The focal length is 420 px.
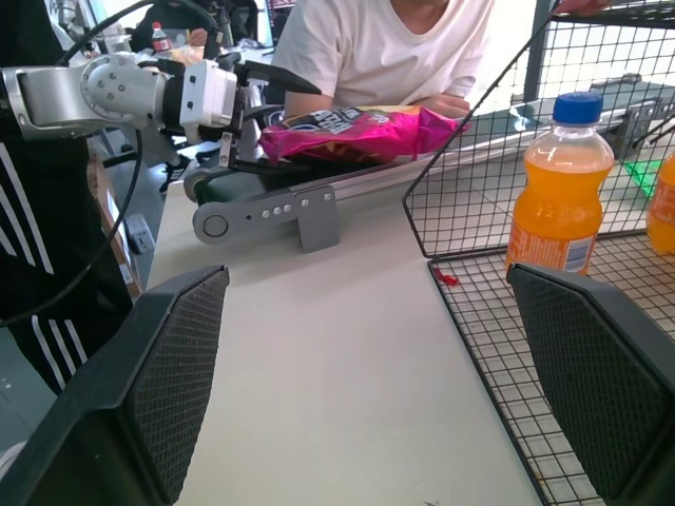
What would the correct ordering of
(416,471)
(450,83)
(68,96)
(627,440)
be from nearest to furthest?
(627,440) < (416,471) < (68,96) < (450,83)

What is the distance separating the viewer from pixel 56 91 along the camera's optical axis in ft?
1.16

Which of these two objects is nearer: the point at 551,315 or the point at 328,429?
the point at 551,315

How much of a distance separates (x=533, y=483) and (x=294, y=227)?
0.34 meters

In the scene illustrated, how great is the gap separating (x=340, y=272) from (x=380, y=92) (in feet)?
1.89

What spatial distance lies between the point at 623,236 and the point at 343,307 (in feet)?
0.86

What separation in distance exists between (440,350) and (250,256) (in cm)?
22.9

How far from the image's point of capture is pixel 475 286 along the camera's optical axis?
34.7 centimetres

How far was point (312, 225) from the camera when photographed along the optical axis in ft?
1.38

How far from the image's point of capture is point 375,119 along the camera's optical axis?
0.41m

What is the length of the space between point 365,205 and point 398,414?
0.931 ft

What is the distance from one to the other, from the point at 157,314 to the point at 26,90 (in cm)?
38.8

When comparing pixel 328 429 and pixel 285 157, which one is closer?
pixel 328 429

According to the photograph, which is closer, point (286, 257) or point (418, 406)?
point (418, 406)

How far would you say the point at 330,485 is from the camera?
228 millimetres

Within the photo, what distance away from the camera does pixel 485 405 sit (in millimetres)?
257

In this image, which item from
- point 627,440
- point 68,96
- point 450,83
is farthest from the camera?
point 450,83

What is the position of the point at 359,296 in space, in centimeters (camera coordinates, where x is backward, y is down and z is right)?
(-36.0, 3.8, 2.2)

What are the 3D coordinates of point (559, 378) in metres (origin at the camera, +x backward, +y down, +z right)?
(-0.081, 0.025, 0.044)

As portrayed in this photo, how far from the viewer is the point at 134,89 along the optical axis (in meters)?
0.36

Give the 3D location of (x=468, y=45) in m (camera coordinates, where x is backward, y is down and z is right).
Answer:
(-0.872, -0.438, 0.286)

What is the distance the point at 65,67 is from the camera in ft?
1.16

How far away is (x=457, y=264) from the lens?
378mm
